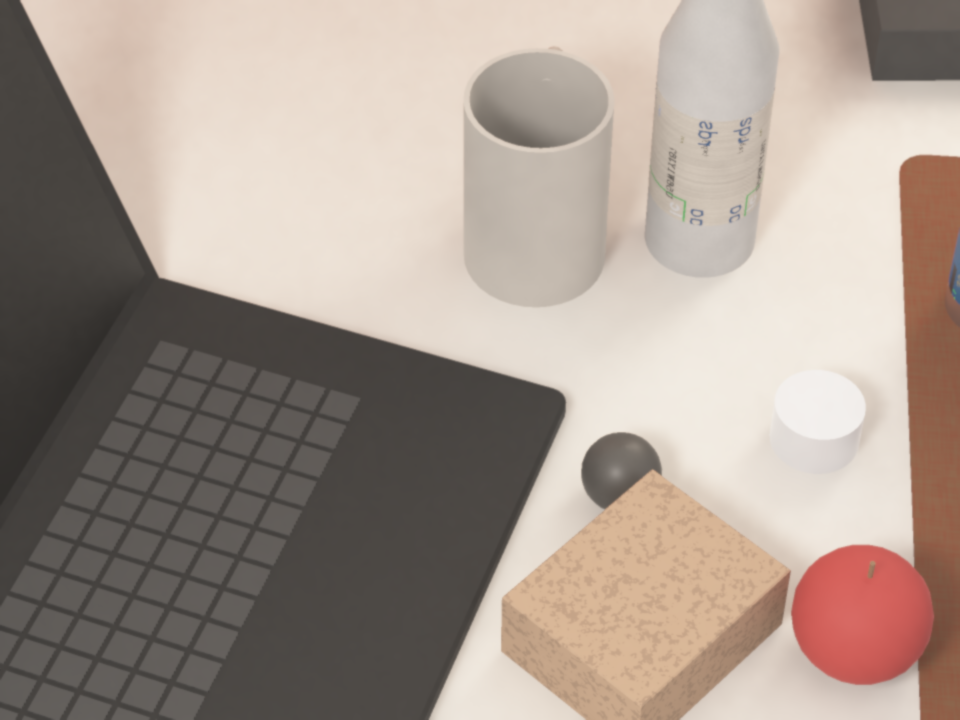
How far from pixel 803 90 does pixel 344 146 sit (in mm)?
265

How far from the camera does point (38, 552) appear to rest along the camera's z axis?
1.197 meters

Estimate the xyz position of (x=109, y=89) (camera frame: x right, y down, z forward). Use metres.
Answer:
(-0.212, -0.155, 1.427)

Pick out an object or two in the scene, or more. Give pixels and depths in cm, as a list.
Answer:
- mug (536, 192): 125.4 cm
- ball (616, 466): 120.2 cm

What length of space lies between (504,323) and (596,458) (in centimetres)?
13.1

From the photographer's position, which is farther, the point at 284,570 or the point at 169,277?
the point at 169,277

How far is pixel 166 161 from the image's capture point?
4.558ft

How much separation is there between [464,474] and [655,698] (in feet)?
0.572

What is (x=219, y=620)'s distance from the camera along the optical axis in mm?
1172

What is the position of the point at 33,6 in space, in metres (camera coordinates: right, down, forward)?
(-0.263, -0.209, 1.473)

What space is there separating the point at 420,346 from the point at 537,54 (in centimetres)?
16.3

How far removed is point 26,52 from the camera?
3.951ft

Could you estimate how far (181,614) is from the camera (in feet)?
3.852

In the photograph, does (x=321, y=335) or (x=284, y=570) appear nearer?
(x=284, y=570)

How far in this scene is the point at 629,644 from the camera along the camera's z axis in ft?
3.693

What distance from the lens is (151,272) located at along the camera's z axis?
131.2cm

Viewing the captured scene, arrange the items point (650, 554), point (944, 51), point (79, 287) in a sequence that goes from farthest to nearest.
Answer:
point (944, 51) > point (79, 287) > point (650, 554)

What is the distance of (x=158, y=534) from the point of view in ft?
3.956
